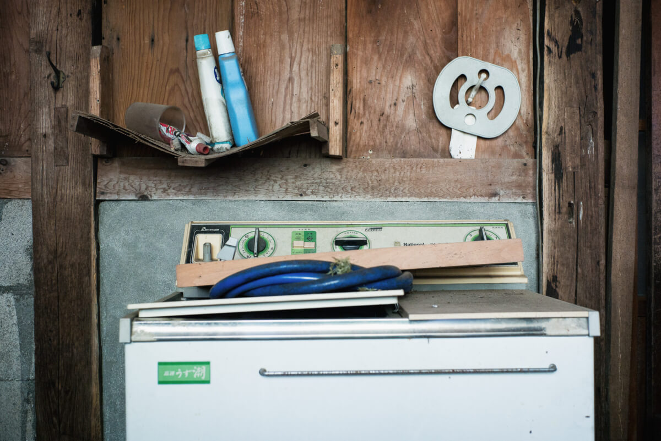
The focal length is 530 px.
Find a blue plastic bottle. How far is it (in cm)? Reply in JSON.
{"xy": [235, 91], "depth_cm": 100.8}
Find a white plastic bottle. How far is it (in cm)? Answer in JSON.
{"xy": [212, 95], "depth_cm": 101.4}
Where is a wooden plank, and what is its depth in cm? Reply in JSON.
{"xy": [321, 181], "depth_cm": 107.5}
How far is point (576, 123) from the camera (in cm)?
106.4
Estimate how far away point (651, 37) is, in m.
1.087
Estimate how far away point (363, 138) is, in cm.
109.4
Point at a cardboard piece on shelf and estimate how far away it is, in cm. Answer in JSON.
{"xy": [184, 156], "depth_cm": 94.4}
